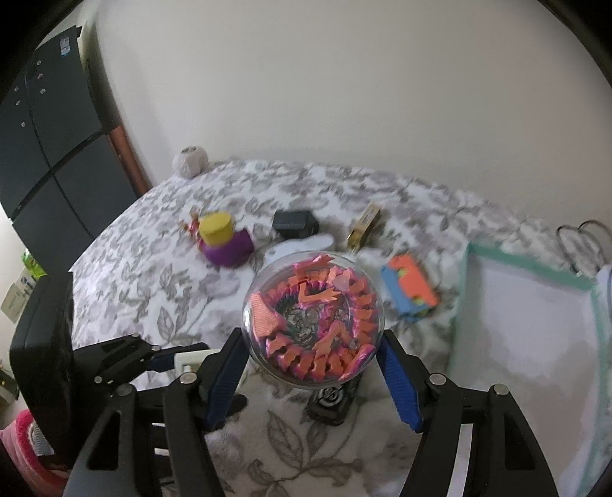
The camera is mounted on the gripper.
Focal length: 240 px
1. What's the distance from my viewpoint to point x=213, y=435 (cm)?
About 16.3 cm.
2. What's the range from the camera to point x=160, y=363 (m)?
Its depth is about 0.151 m.
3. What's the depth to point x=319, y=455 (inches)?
Depth: 5.7 in.
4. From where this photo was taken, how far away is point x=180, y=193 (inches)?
Maybe 21.3 in.
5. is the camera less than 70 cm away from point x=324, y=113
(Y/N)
Y.
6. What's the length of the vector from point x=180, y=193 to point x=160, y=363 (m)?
I get 0.533 m.
